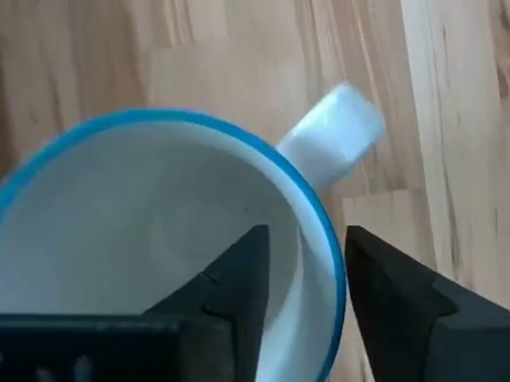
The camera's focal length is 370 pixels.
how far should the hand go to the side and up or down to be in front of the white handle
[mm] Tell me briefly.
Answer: Roughly 5 millimetres to the right and 34 millimetres up.
